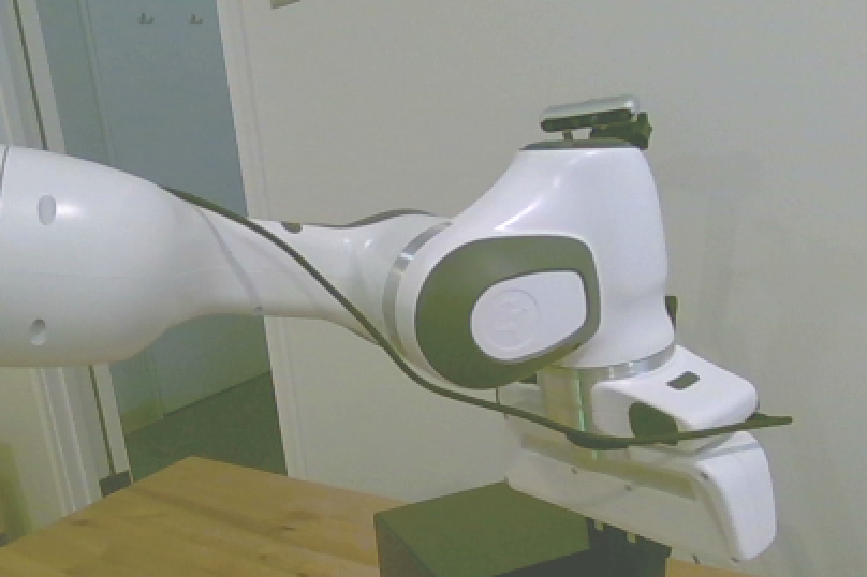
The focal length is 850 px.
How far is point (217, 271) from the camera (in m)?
0.509
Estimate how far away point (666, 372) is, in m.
0.505
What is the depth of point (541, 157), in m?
0.479
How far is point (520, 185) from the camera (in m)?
0.477
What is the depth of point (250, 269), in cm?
52.5
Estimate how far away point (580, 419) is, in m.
0.521
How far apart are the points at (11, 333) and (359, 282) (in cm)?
23.2
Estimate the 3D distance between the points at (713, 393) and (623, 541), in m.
0.135
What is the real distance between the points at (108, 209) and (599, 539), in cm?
40.4
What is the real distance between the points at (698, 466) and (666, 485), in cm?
4.0
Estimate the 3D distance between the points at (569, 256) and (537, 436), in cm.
18.1
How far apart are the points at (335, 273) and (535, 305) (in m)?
0.147
